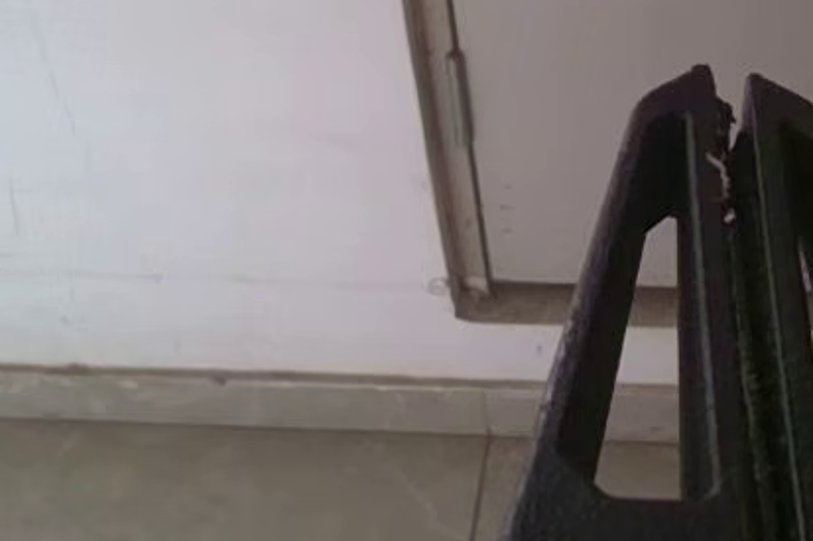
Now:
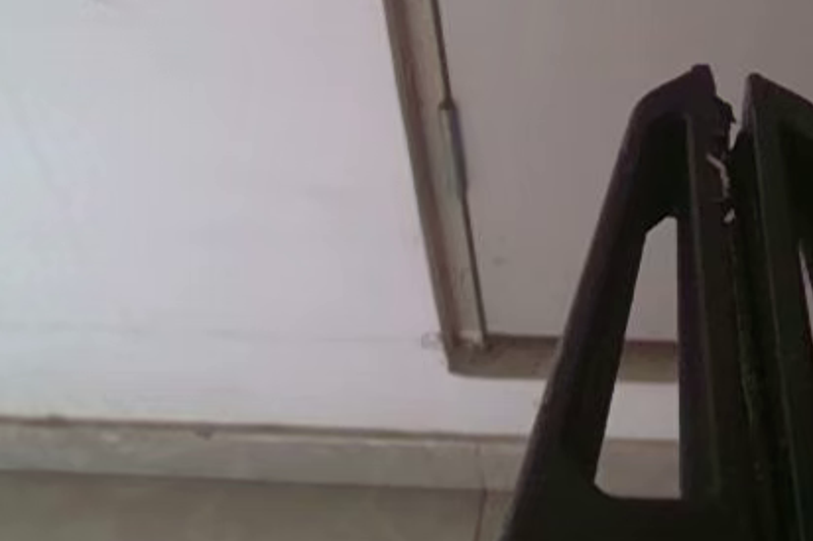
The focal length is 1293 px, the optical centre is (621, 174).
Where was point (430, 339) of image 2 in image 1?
[437, 285]
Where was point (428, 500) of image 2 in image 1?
[434, 444]
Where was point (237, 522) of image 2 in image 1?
[251, 465]
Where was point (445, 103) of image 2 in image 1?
[453, 52]
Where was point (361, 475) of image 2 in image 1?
[370, 420]
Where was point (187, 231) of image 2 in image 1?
[206, 178]
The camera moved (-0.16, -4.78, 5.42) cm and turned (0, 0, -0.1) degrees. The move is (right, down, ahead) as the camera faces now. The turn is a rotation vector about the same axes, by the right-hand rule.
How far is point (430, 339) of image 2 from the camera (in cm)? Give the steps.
Match in image 1: (437, 285)
Lens distortion: small
With the camera's turn undone = (437, 285) rotated by (0, 0, 0.1) degrees = (437, 285)
Shift in y = 285 - 339 = -54 px
Pixels from centre = 285 - 174 = 111 px
Depth = (focal length * move down - pixels from centre * move ahead) / shift = (1293 * (-4.78) - 111 * 5.42) / (-54) = (-6180.54 - 601.62) / (-54) = -6782.16 / (-54) = 125.6 cm
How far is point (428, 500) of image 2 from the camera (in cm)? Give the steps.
Match in image 1: (434, 444)
Lens distortion: small
With the camera's turn undone = (434, 444) rotated by (0, 0, 0.1) degrees = (434, 444)
Shift in y = 444 - 500 = -56 px
Pixels from centre = 444 - 174 = 270 px
Depth = (focal length * move down - pixels from centre * move ahead) / shift = (1293 * (-4.78) - 270 * 5.42) / (-56) = (-6180.54 - 1463.4) / (-56) = -7643.94 / (-56) = 136.5 cm
